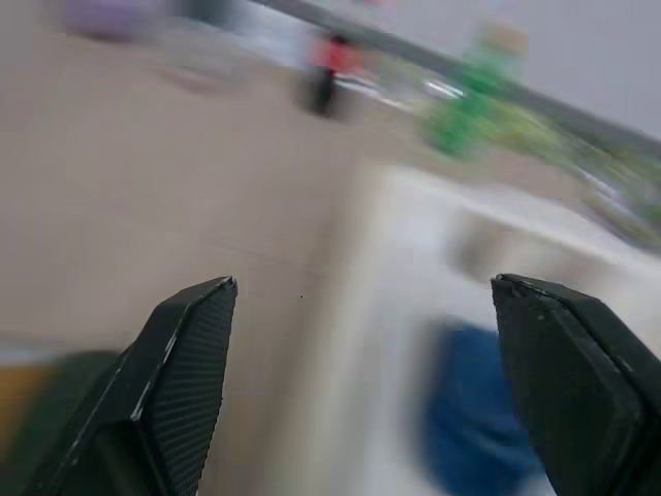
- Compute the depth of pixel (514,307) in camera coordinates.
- 3.5 inches.
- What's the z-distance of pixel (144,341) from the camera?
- 2.7 inches.
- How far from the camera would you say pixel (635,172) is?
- 33.4 inches.
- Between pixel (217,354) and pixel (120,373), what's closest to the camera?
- Pixel (120,373).
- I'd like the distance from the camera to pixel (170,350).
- 2.6 inches.
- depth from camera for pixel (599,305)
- 2.9 inches.
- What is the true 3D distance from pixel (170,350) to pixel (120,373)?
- 0.3 inches.
